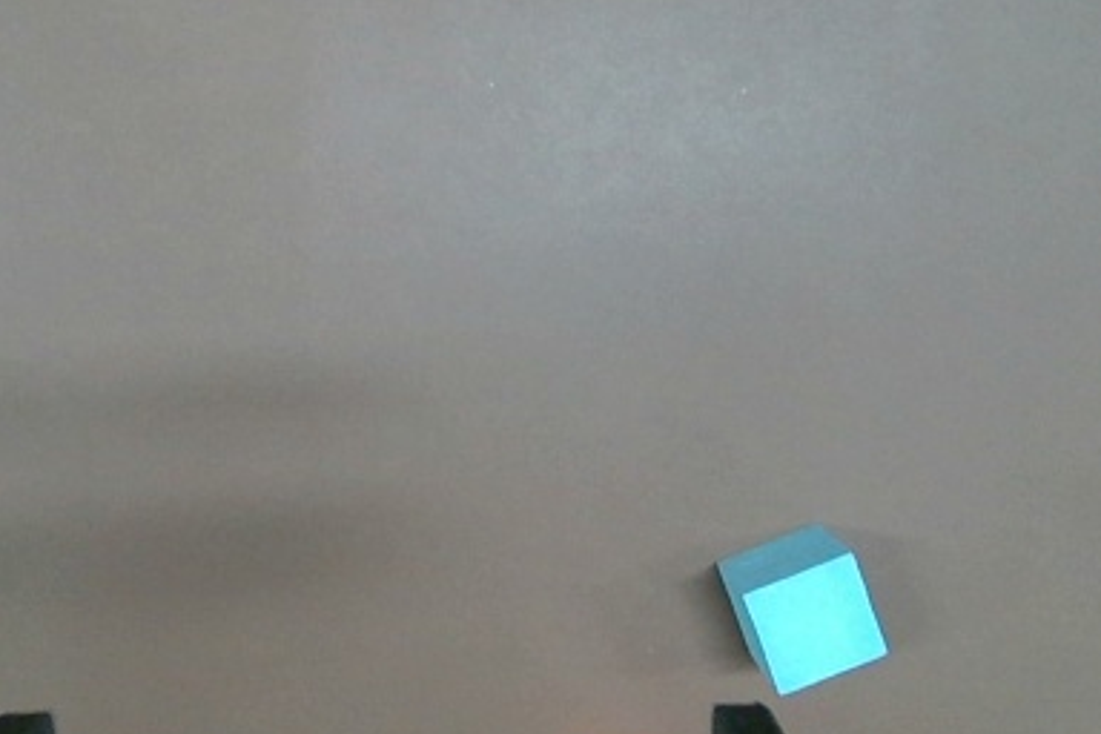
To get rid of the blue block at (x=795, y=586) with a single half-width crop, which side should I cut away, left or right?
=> Right
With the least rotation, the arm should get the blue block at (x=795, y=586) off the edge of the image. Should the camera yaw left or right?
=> Left
